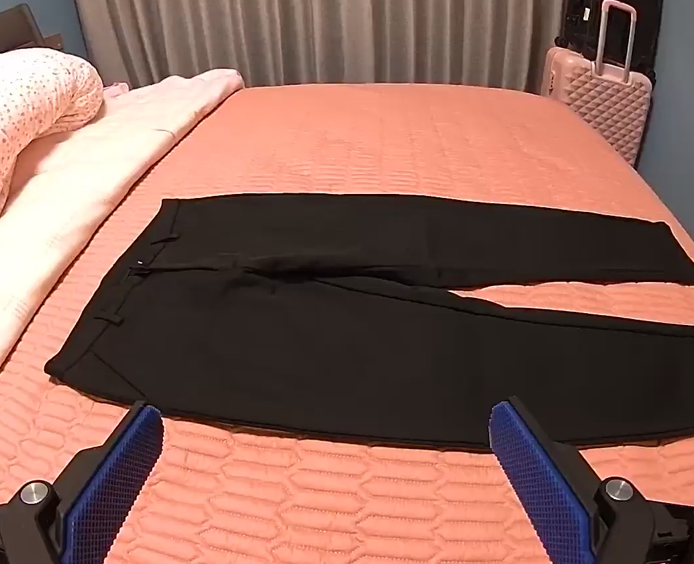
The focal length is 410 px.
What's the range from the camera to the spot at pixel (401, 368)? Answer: ~42.3 cm
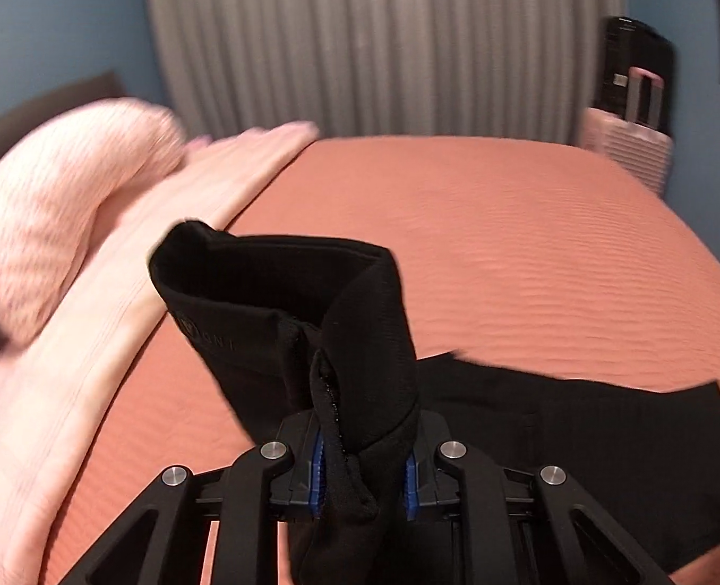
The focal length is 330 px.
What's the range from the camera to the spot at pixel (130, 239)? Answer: ~56.5 cm
